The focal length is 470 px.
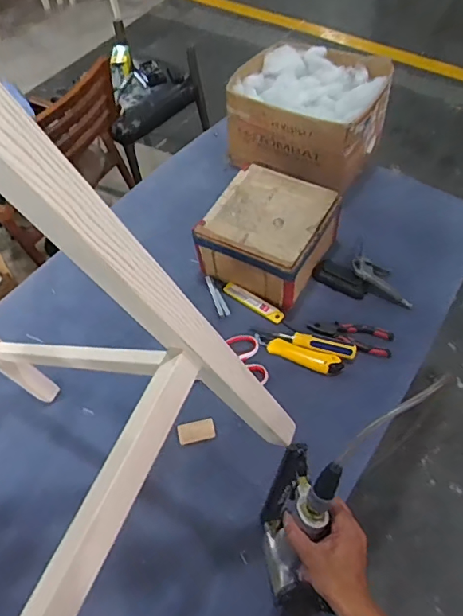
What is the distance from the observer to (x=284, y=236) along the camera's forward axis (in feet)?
2.881

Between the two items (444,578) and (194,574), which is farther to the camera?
(444,578)

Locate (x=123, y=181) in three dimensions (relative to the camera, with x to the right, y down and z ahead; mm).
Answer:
(-439, -516, 1918)

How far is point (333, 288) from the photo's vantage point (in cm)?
94.5

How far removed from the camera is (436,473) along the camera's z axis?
1446 millimetres

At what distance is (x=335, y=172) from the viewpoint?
101.1 centimetres

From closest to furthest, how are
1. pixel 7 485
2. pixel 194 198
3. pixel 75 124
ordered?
pixel 7 485
pixel 194 198
pixel 75 124

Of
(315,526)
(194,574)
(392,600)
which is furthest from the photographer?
(392,600)

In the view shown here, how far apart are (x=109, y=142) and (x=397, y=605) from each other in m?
1.793

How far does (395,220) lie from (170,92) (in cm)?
133.3

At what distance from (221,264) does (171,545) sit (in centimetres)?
49.8

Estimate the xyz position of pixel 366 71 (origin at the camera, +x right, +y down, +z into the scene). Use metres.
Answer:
(0.302, -0.529, 1.049)

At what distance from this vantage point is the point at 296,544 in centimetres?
57.1

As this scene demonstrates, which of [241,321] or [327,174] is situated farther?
[327,174]

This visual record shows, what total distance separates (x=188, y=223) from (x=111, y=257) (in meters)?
0.757

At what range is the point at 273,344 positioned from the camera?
2.879ft

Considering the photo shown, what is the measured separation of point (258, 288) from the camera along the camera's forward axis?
3.029 ft

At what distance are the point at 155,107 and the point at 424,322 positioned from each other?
149.7cm

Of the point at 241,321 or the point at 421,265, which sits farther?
the point at 421,265

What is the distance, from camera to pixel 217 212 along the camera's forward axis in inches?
35.24

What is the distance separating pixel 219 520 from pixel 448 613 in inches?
36.92

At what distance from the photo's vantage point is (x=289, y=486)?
0.629 metres

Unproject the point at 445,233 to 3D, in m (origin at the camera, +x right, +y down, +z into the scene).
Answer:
(0.459, -0.160, 1.011)
